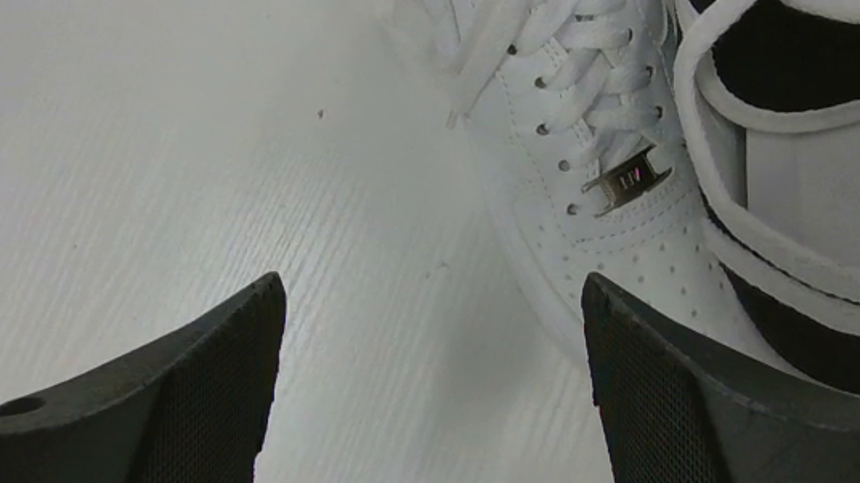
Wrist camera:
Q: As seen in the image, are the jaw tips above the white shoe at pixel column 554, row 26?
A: No.
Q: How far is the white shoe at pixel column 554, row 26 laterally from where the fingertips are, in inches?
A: Roughly 1.4in right for the white shoe at pixel column 554, row 26.
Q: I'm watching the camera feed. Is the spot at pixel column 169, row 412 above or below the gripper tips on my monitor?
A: In the image, the spot at pixel column 169, row 412 is below the gripper tips.
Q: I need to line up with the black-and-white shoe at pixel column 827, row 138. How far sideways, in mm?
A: It comes to 111mm right.
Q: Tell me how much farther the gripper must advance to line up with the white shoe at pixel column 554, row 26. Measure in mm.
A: Approx. 70mm.
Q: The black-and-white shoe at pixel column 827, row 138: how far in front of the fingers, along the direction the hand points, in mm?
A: The black-and-white shoe at pixel column 827, row 138 is 45mm ahead.
